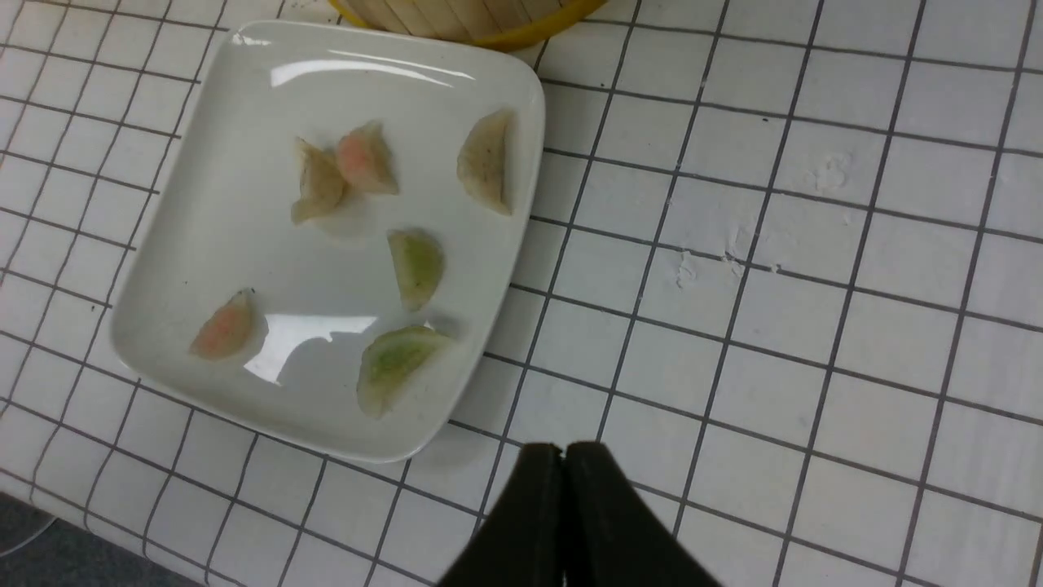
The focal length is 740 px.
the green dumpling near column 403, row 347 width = 2.7 cm
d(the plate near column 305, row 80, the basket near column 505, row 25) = 14.1 cm
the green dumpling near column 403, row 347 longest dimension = 5.2 cm
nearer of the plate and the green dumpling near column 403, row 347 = the green dumpling
